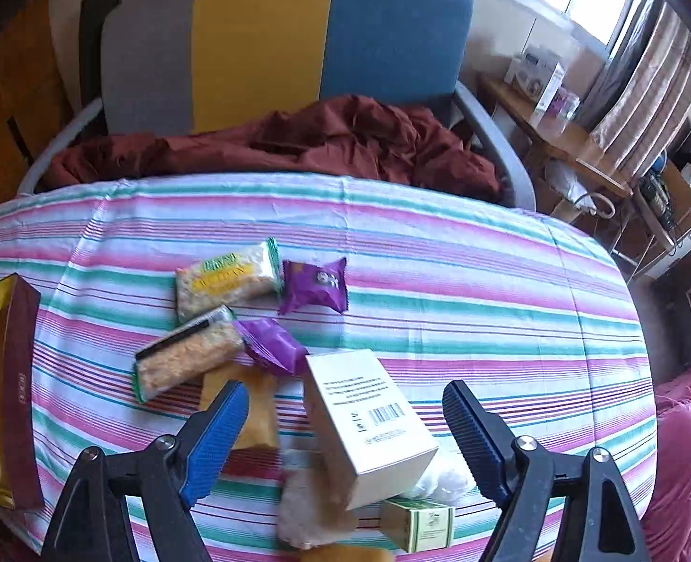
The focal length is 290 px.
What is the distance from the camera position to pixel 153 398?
187mm

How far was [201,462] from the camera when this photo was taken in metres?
0.066

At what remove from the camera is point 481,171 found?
0.448 m

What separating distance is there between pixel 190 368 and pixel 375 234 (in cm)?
21.6

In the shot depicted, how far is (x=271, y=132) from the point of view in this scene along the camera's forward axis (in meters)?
0.436

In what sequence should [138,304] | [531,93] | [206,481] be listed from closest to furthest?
[206,481]
[138,304]
[531,93]

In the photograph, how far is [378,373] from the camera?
16.5cm

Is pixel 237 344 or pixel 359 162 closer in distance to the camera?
pixel 237 344

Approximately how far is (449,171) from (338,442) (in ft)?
1.543

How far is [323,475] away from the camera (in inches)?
6.13

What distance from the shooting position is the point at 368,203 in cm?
32.4

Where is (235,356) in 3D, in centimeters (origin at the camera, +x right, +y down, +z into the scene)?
(-8.2, 5.5, 20.0)

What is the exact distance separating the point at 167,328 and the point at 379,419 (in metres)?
0.196

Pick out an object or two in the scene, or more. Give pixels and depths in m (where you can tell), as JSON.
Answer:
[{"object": "dark red cloth", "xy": [304, 146], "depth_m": 0.401}, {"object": "white carton", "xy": [371, 425], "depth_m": 0.133}, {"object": "small green box", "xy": [417, 522], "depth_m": 0.121}, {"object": "chair", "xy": [256, 43]}, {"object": "pale wrapped snack", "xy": [309, 515], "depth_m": 0.138}, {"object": "yellow cake", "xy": [261, 412], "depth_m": 0.174}]

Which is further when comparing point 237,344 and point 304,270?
point 304,270

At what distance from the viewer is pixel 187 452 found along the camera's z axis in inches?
2.48

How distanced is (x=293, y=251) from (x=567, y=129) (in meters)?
1.009

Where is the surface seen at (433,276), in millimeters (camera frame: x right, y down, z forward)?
(88, -5, 285)
